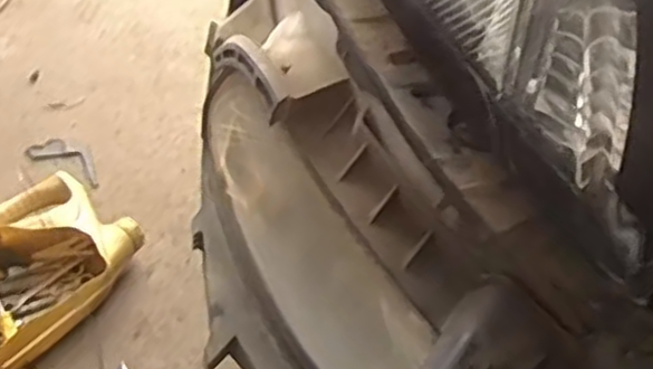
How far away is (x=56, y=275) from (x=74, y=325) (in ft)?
0.322

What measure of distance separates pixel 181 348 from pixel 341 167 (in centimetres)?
83.0

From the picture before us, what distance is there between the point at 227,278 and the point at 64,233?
798 millimetres

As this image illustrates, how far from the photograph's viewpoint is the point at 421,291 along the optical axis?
300 mm

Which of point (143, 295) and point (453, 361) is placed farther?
point (143, 295)

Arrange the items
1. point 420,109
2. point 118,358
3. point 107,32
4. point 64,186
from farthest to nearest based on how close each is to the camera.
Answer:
point 107,32, point 64,186, point 118,358, point 420,109

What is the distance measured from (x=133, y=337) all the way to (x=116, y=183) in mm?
296

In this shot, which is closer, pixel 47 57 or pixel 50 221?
pixel 50 221

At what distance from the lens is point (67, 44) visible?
150.1 centimetres

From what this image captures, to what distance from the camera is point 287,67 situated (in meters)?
0.368

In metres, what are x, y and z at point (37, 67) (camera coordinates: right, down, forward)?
(-0.544, -0.220, 1.453)

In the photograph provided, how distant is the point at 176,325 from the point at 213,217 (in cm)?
70.5

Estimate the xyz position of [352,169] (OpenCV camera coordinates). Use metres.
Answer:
(0.011, -0.006, 0.327)

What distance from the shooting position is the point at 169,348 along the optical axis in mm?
1096

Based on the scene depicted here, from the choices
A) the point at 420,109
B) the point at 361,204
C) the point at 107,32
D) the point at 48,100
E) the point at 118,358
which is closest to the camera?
the point at 420,109

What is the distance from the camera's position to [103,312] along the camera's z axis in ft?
3.687

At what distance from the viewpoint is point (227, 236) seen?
0.447 metres

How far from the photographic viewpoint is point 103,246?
1108 mm

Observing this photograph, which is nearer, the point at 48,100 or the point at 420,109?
the point at 420,109

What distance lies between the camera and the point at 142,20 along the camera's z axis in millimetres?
1553

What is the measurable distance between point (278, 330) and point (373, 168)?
119 millimetres

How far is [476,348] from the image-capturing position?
0.269 m

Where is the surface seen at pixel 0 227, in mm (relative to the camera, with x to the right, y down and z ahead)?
(-472, 62, 1116)
